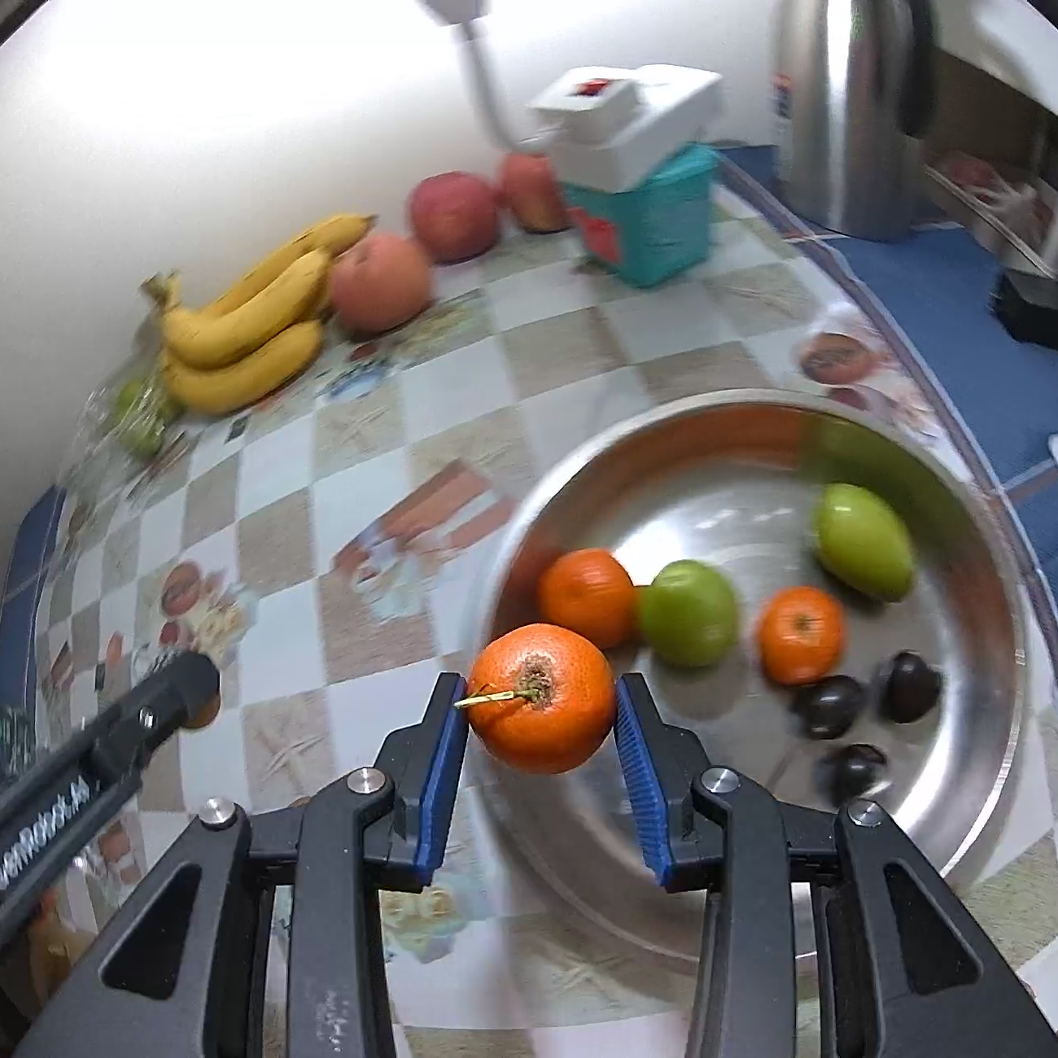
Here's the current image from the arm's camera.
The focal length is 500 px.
I'd like to know the width of the orange at (544, 732). No need to be exact. 3 centimetres.
What's the 3D distance the orange at (544, 732) to the steel bowl at (721, 479)? No need to be exact. 15 centimetres.
How much distance separates the camera from the teal box at (649, 233)? No need to be exact. 23 centimetres.
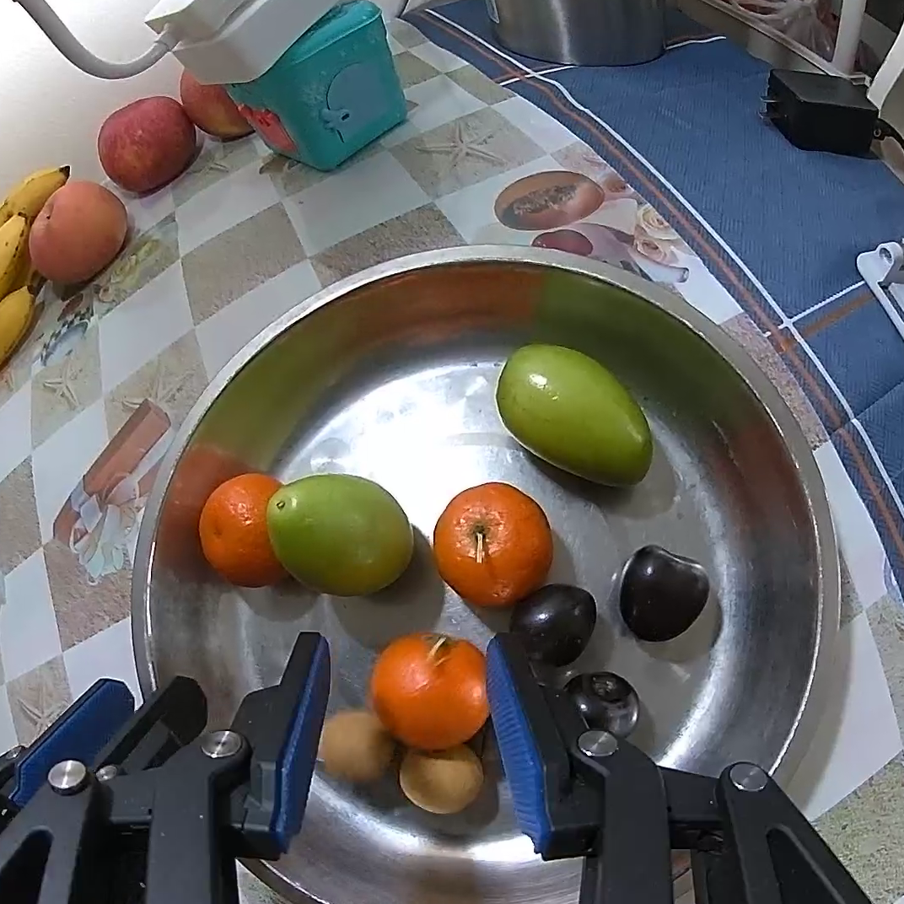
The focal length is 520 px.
What's the 3D distance the orange at (492, 538) to the steel bowl at (374, 382)? No need to be exact. 8 centimetres.
How much distance separates the camera from the orange at (492, 538)? No need to be exact. 14 centimetres.
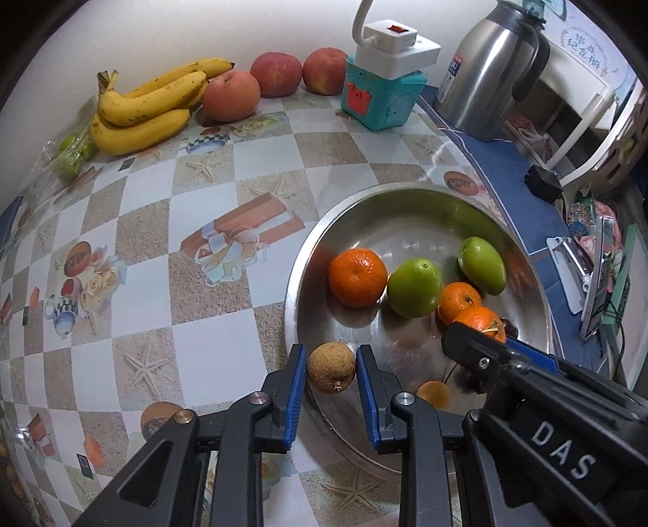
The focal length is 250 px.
What's the 3D distance the small brown kiwi at (331, 363) to the orange at (356, 273)? No need to be exact. 6 centimetres.
How much distance separates the camera from the small brown kiwi at (331, 363)? No need to be exact. 11 centimetres.
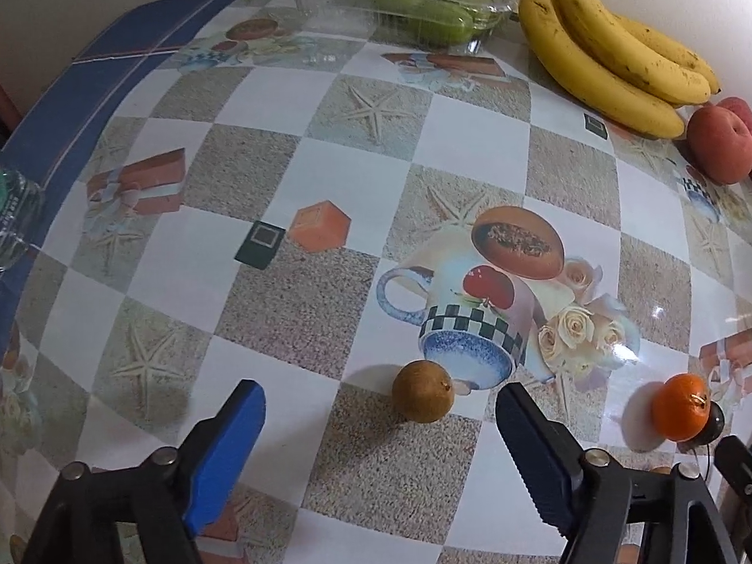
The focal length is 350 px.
How much distance separates the camera from the brown fruit at (423, 392)? No need to be exact. 13 centimetres.
